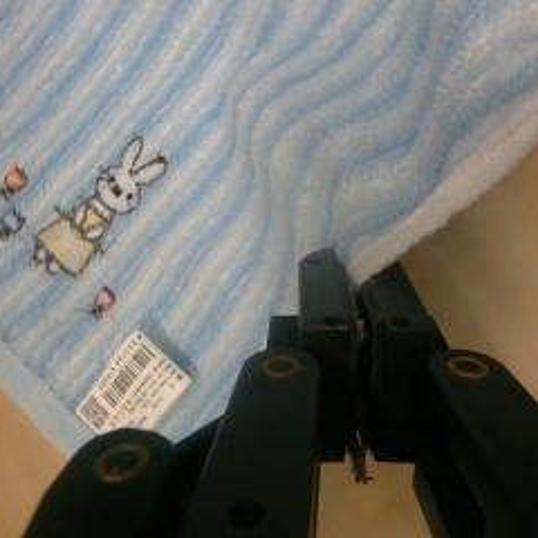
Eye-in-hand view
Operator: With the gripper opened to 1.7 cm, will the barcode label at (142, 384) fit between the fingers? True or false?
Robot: False.
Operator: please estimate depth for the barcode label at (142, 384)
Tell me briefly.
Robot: Along the camera's viewing axis, the barcode label at (142, 384) is 17.6 cm out.
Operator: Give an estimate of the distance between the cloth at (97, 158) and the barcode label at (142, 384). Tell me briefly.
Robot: The distance of the cloth at (97, 158) from the barcode label at (142, 384) is about 8.8 cm.
